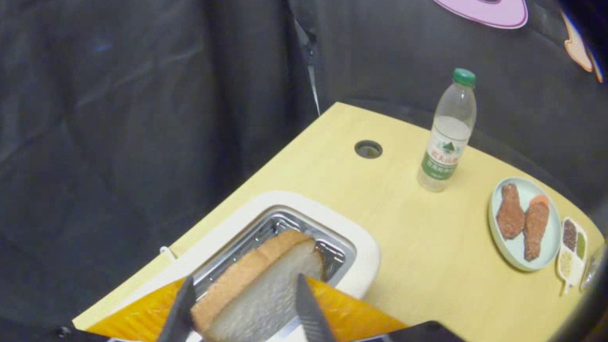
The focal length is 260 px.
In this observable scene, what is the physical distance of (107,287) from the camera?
0.478 m

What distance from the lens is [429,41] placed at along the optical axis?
1.495ft

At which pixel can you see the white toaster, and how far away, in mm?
(362, 256), 162 mm

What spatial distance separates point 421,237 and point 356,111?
1.302 ft

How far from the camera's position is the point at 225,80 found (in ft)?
1.714

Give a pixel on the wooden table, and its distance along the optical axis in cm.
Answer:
(424, 264), 31.1 cm

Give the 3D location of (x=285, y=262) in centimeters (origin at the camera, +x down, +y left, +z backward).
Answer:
(5.3, 0.8, -12.2)

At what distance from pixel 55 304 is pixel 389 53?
118.5 centimetres

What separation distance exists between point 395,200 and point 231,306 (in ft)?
1.172

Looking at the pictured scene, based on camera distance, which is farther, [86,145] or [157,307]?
[86,145]

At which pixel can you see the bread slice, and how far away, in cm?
(255,293), 10.8 cm

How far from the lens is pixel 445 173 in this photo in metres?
0.376

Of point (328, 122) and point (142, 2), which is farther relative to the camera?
point (328, 122)

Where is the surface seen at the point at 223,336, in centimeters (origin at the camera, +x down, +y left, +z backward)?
(9.3, 3.4, -9.7)

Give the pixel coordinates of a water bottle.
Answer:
[447, 130]

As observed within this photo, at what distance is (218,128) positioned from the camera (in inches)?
21.62

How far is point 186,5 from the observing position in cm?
35.9

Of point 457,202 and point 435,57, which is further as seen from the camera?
point 435,57

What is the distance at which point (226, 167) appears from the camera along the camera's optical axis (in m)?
0.619

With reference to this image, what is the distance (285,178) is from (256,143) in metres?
0.247

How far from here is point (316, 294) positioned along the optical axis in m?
0.115
